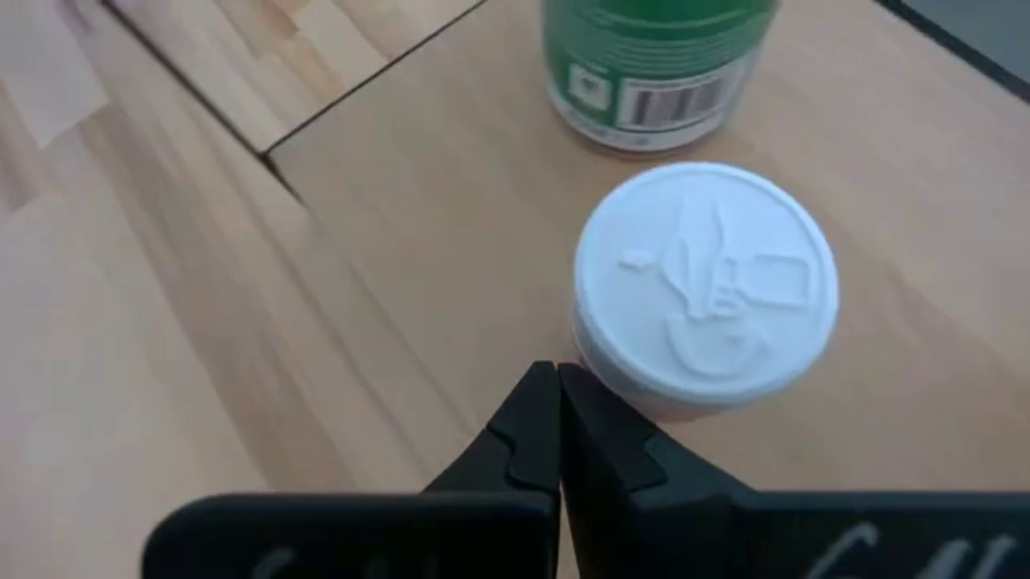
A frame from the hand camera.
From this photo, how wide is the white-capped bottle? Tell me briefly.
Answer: The white-capped bottle: about 1.8 inches.
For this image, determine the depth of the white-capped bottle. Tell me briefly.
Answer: I'd say 3.6 inches.
